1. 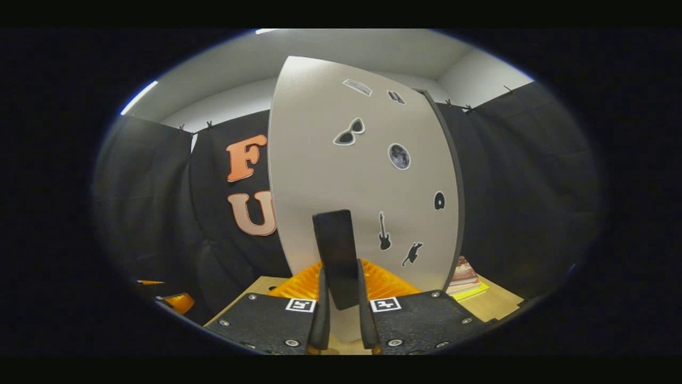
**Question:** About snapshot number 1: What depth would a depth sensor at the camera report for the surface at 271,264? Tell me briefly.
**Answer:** Maybe 92.4 cm.

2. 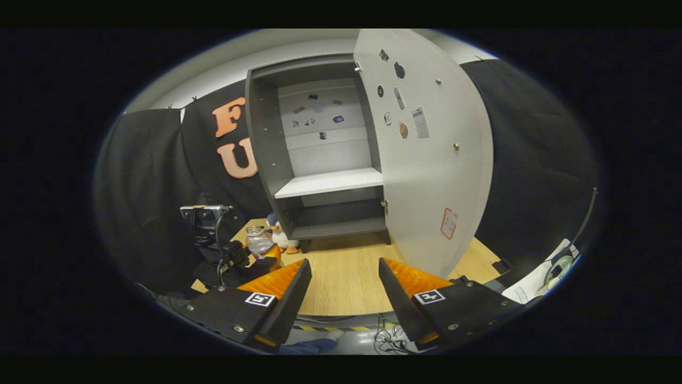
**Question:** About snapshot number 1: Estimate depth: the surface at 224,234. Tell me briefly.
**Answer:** The depth is 87.0 cm.

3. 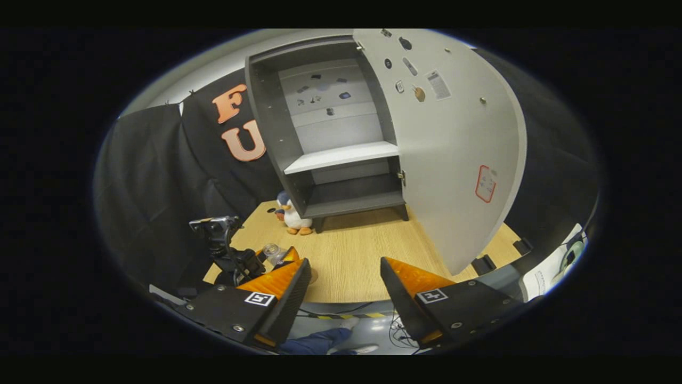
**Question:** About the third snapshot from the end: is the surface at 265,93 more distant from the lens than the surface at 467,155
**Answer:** Yes

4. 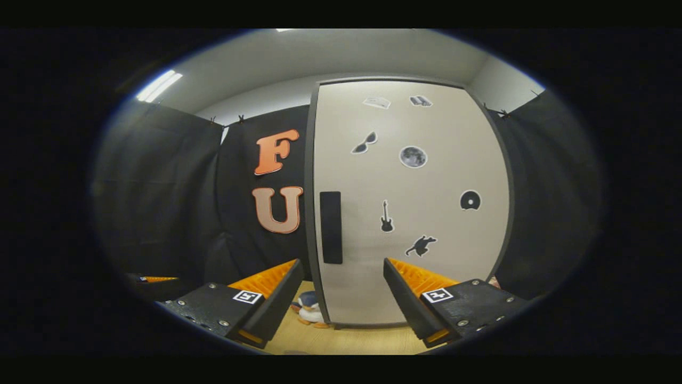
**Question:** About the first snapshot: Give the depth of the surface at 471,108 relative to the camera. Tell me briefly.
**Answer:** Around 84.9 cm.

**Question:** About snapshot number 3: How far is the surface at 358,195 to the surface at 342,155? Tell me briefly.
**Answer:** Around 28.5 cm, point to point.

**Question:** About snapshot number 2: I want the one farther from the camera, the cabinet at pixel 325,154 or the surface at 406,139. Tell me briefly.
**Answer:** That would be the cabinet at pixel 325,154.

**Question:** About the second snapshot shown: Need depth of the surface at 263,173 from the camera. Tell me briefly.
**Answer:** The depth is 51.2 cm.

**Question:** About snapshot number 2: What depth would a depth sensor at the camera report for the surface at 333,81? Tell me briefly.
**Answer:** 70.4 cm from the camera.

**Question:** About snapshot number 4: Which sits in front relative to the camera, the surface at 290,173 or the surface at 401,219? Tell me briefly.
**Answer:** the surface at 401,219

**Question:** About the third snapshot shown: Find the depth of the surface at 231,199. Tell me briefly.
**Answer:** Somewhere near 109.6 cm.

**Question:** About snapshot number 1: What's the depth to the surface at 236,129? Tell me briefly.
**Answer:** Approximately 88.4 cm.

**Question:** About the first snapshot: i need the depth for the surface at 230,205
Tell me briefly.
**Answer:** Estimated at 87.8 cm.

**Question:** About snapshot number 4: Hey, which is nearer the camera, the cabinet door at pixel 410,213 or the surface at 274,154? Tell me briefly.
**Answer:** Should be the cabinet door at pixel 410,213.

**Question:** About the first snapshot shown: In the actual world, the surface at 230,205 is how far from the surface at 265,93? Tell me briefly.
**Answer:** It comes to 130.3 cm.

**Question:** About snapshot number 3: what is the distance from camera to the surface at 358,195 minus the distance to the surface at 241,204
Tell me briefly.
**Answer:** -32.4 cm.

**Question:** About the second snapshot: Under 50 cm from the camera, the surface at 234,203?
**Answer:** No

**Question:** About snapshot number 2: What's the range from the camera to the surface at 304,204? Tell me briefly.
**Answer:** Around 103.5 cm.

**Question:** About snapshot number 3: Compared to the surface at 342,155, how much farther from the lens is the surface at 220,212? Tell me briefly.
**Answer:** The gap is 42.5 cm.

